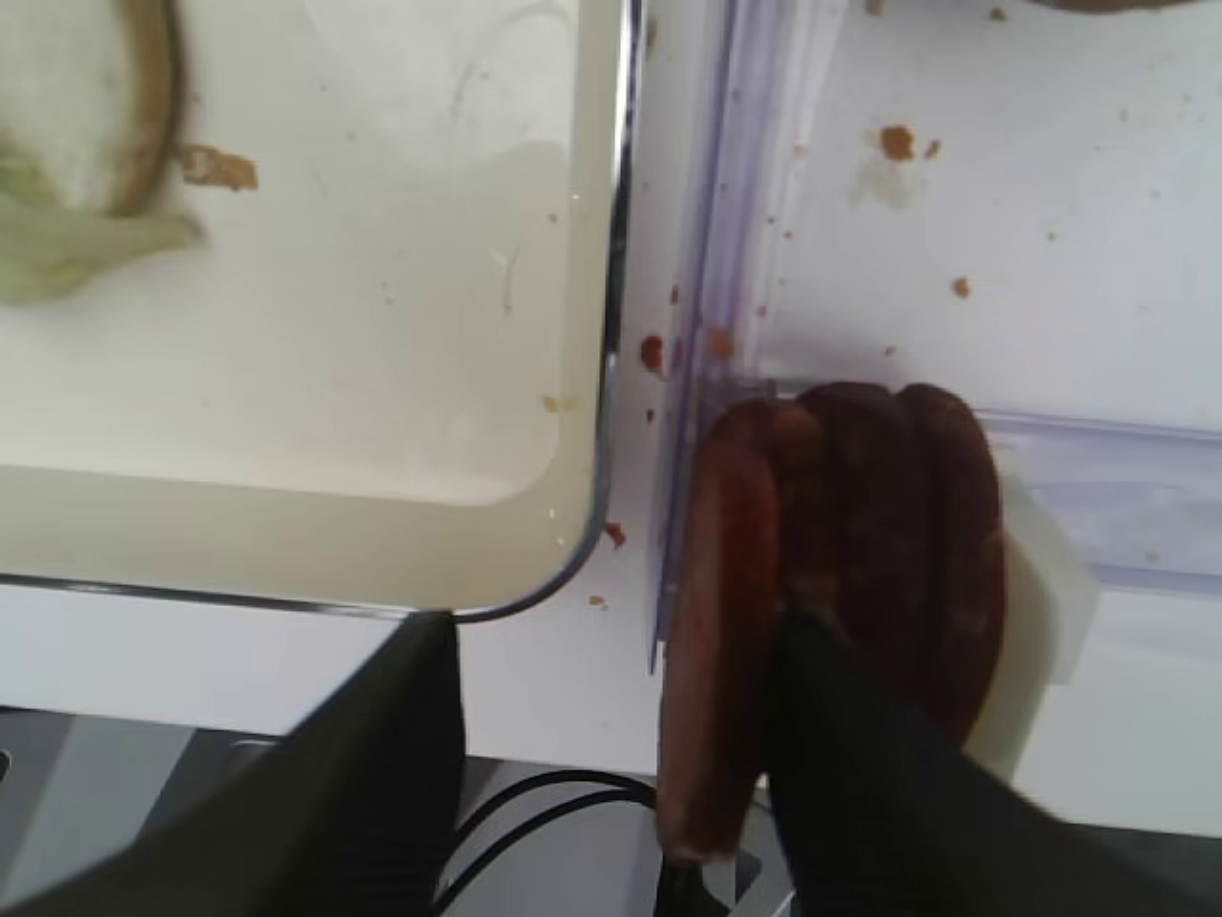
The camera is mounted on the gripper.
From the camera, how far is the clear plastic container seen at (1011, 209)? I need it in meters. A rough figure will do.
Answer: 0.16 m
